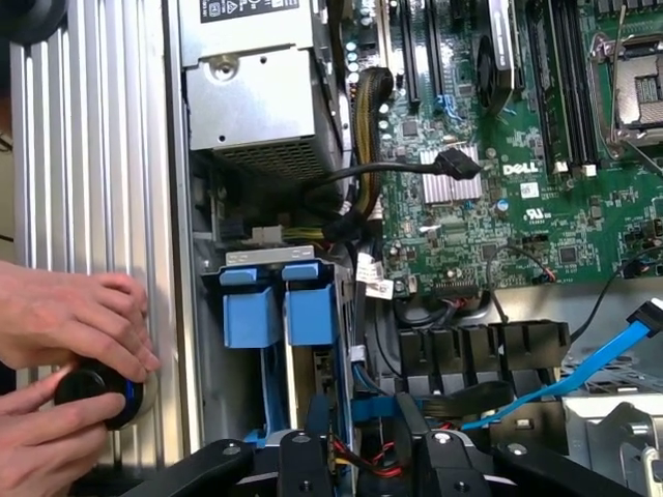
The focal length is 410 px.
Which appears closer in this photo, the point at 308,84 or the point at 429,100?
the point at 308,84

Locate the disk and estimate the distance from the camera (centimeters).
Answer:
(323, 378), 19.8 centimeters

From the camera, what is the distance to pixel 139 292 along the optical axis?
350mm

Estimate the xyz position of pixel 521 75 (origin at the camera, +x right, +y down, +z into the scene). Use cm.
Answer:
(15.1, -14.2, 32.0)

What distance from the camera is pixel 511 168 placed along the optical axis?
32.2cm

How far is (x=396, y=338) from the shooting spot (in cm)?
33.5

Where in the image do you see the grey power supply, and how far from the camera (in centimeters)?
(258, 92), 19.7 centimeters

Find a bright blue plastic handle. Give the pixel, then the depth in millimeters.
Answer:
(311, 315), 196 millimeters

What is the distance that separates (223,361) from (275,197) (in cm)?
12.4

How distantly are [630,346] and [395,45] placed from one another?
0.904 ft

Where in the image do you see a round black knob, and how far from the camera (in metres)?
(94, 390), 0.321 metres

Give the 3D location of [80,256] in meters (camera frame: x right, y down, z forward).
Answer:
(-0.241, 0.003, 0.390)

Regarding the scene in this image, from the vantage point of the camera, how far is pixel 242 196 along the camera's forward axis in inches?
9.39

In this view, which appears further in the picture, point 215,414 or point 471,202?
point 471,202

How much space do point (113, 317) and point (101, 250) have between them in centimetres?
9.9

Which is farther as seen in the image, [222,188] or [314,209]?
[314,209]

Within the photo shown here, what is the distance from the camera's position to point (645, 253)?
27.8 centimetres

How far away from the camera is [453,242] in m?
0.32

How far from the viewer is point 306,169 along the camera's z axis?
9.54 inches

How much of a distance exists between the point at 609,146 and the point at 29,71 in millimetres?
543

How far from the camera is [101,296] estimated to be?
12.85 inches

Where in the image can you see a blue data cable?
(589,362)
